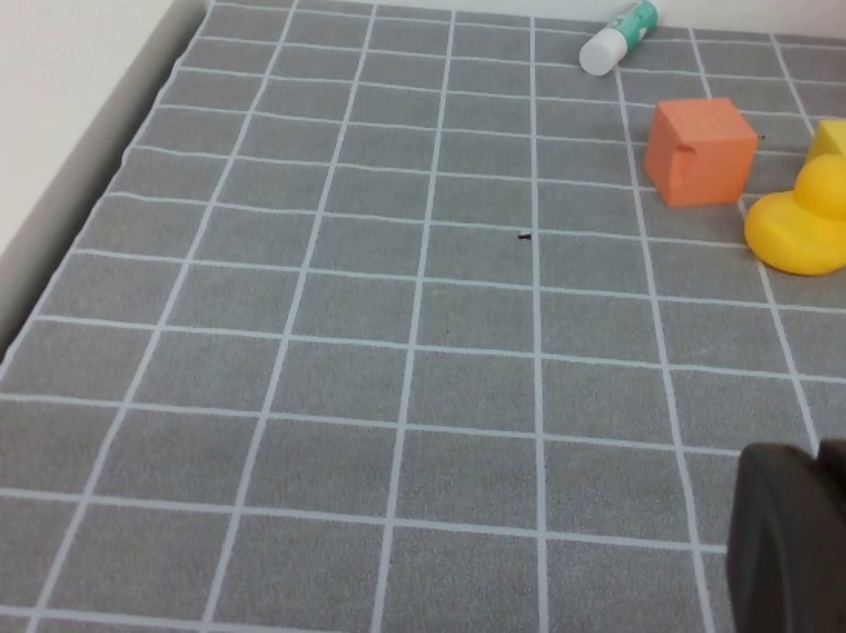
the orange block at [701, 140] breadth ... 5cm
